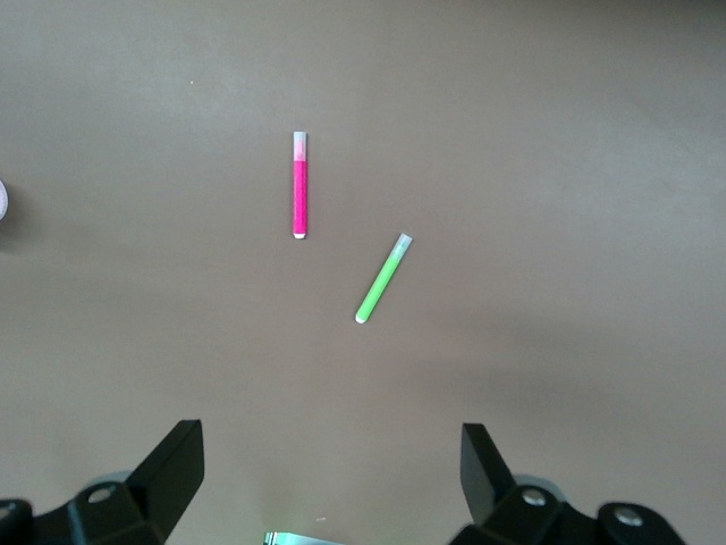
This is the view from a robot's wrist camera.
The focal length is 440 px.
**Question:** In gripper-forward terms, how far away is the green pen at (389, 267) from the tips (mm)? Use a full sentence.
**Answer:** The green pen at (389, 267) lies ahead of the gripper tips, along the gripper axis, by 418 mm.

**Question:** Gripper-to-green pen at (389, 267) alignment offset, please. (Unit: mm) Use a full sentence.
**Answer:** Before approaching the green pen at (389, 267), the arm must first move 46 mm to the right and 20 mm up.

